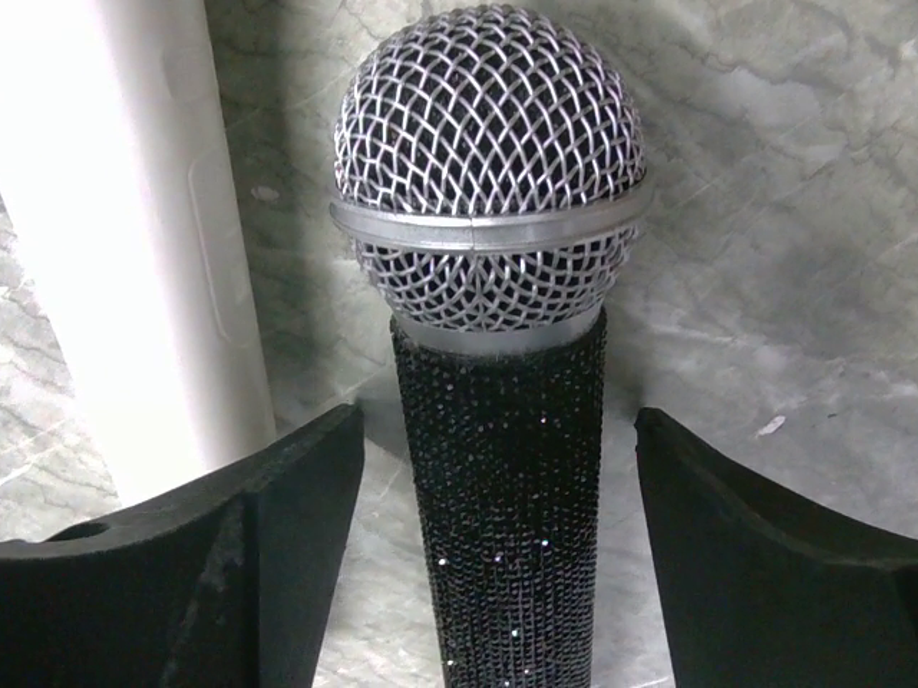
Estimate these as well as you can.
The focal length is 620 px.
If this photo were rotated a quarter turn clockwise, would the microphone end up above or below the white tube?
below

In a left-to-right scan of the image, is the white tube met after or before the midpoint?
before

